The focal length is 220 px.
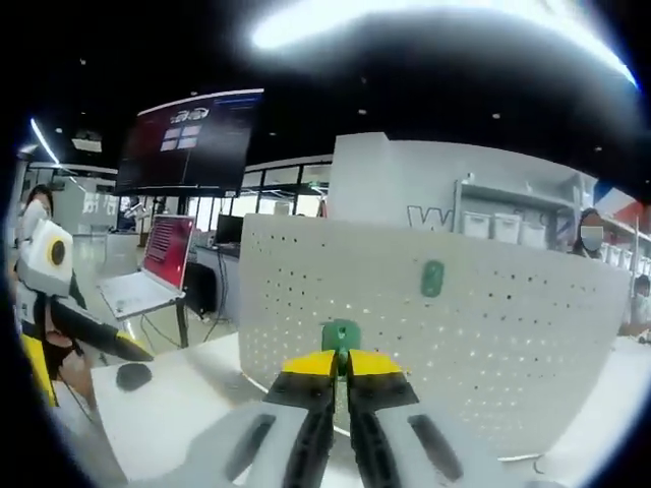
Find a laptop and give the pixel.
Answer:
(153,269)

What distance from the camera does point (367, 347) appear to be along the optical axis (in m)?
0.273

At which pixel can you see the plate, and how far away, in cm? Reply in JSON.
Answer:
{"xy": [488, 347], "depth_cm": 19.9}

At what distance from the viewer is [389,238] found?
0.861 ft

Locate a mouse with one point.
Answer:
(132, 376)

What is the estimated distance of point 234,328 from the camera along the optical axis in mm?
2045

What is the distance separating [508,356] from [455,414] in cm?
11.5

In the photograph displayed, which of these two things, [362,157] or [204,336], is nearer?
[204,336]

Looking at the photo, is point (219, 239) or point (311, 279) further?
point (219, 239)

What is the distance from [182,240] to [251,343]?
16.41 inches

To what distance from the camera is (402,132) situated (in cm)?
253.6

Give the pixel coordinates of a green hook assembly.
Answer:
(341, 333)

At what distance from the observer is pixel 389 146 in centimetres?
268.4

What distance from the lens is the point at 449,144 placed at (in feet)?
7.692

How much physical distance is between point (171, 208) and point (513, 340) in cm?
482.9

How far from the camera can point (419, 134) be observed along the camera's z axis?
247.1 cm

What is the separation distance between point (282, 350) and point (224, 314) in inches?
91.44

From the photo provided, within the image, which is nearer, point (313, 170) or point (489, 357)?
point (489, 357)

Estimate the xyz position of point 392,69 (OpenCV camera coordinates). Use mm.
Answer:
(525, -1772, 1519)

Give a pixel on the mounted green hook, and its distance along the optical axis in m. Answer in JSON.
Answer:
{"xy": [433, 278], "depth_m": 0.237}

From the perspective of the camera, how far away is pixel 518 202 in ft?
5.827

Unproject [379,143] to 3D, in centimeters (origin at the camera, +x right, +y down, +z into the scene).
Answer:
(56.4, -144.7, 266.5)
